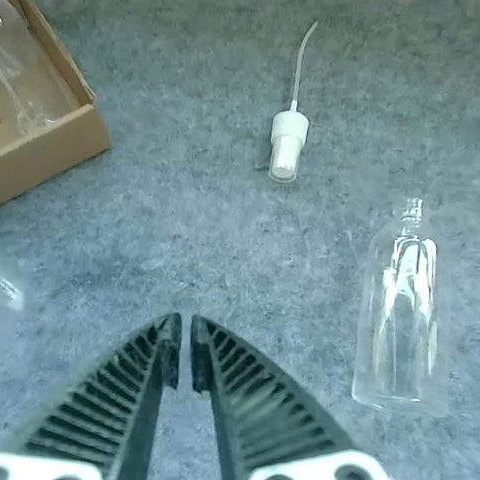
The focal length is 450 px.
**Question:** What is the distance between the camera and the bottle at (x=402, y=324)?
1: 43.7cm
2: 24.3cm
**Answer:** 2

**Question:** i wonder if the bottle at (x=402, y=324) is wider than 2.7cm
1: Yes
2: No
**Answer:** 1

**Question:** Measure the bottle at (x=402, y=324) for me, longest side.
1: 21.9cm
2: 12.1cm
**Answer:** 2

